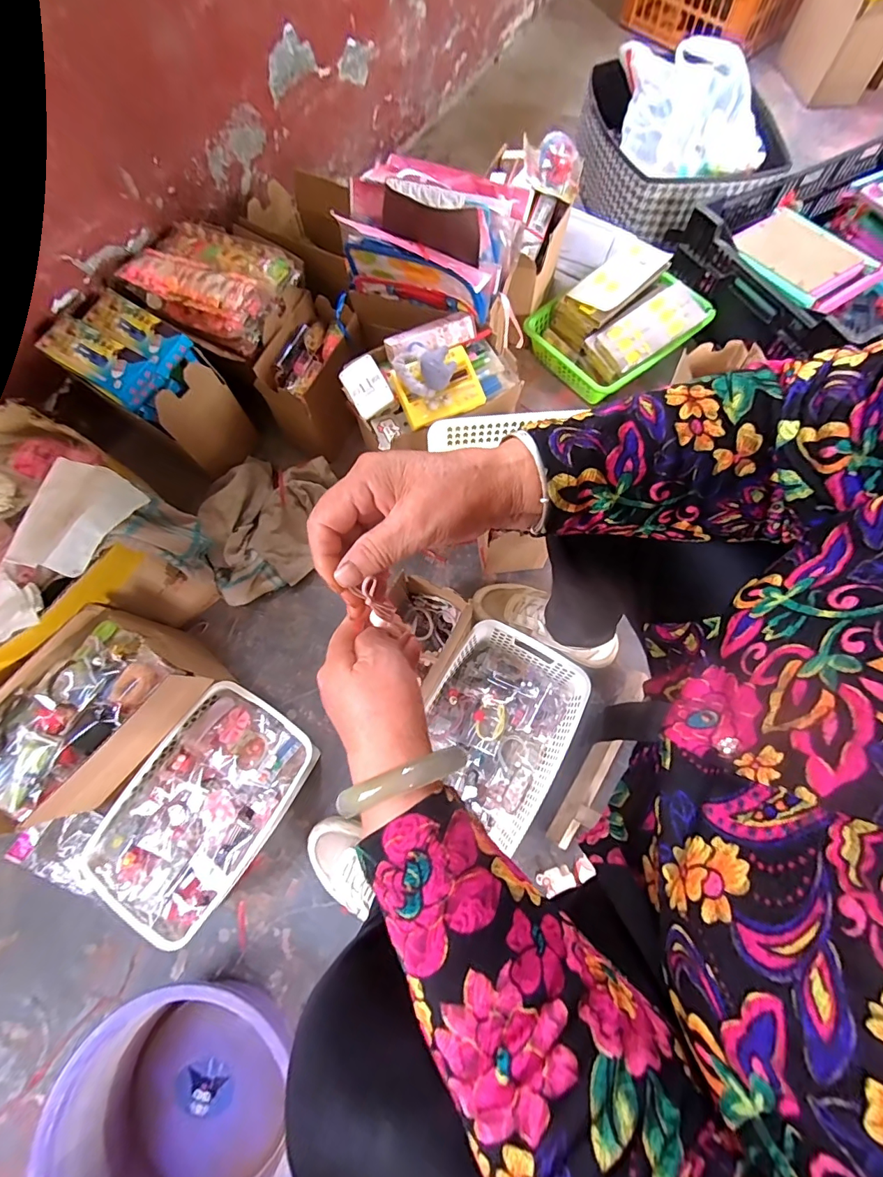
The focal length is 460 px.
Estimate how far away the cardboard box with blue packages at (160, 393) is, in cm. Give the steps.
Endpoints: (63, 311), (255, 451)
Real size ≈ 40.2 cm
Size in pixels = √((255 − 63)² + (451 − 311)²) = 238 px
Distance = focal length × real size ÷ size in pixels = 460 × 40.2 ÷ 238 = 77.7 cm
